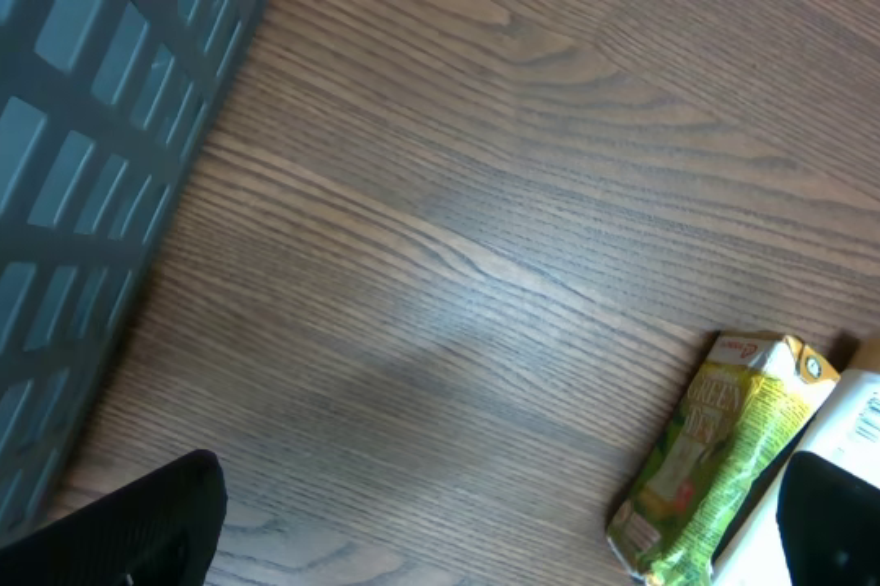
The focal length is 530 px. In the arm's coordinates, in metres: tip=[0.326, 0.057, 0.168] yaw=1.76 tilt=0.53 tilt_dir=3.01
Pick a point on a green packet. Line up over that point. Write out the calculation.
Green packet: pixel (763, 381)
Going straight down, the gripper lands at: (426, 375)
Error right in the image: about 0.151 m
Error up in the image: about 0.002 m
Image right, in the arm's axes = (cos(yaw), sin(yaw)) = (cos(1.76), sin(1.76)) = (-0.188, 0.982)
Image up, in the arm's axes = (-sin(yaw), cos(yaw)) = (-0.982, -0.188)
Move = error right * image right + error up * image up = 0.151 * (-0.188, 0.982) + 0.002 * (-0.982, -0.188) = (-0.030, 0.148) m
Goal = tip + move = (0.326, 0.057) + (-0.030, 0.148) = (0.296, 0.205) m
Length of the move = sqrt((-0.030)^2 + 0.148^2) = 0.151 m
Lined up before moving (within 0.02 m)? 0.151 >= 0.02, so no
